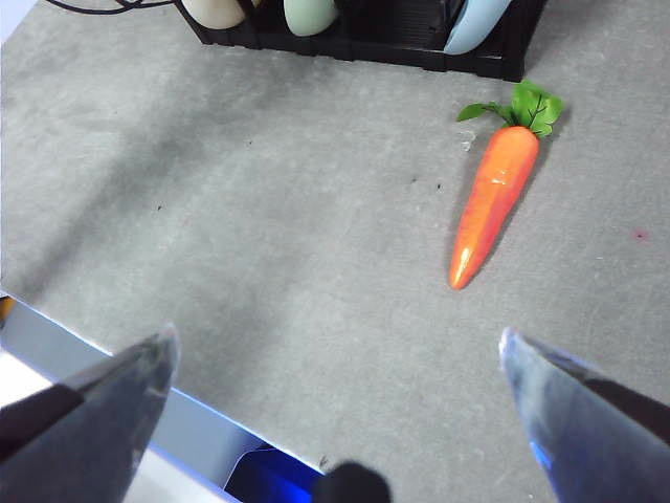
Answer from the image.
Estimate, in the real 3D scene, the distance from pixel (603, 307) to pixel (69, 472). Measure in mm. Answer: Roughly 350 mm.
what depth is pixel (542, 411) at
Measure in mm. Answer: About 112 mm from the camera.
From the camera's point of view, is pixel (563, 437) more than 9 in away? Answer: No
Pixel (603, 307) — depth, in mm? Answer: Looks like 343 mm.
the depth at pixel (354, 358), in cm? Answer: The depth is 38 cm.
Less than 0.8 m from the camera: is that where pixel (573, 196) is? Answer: Yes
